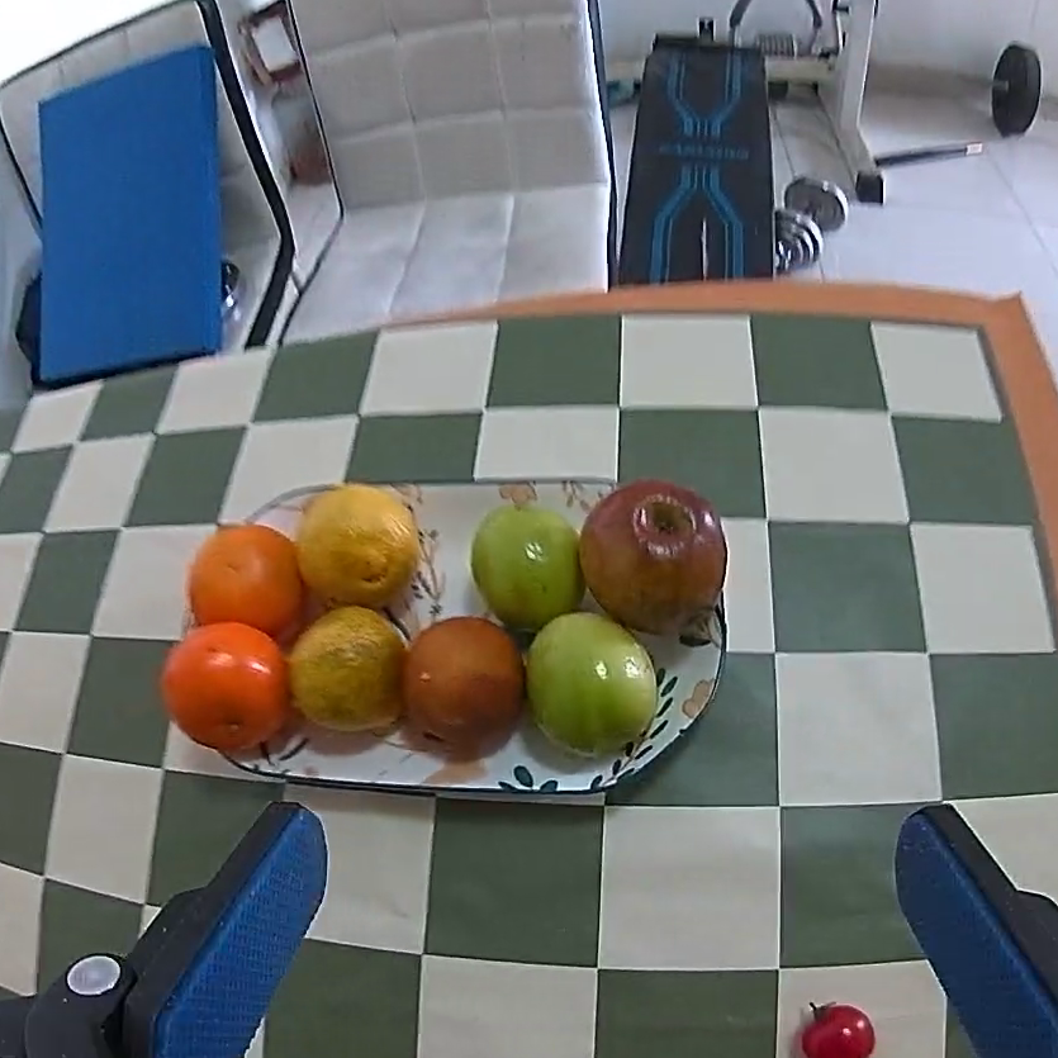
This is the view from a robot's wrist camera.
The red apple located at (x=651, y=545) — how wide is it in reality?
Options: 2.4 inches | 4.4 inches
2.4 inches
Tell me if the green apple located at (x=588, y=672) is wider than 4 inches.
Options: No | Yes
No
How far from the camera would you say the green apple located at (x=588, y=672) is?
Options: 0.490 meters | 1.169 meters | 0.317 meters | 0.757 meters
0.317 meters
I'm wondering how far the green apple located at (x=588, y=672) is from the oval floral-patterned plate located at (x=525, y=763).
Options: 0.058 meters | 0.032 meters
0.058 meters
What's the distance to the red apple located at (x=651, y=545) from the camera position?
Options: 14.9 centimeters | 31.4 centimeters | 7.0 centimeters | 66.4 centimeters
31.4 centimeters
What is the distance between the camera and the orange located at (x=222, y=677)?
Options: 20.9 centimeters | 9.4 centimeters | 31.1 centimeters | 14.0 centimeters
31.1 centimeters
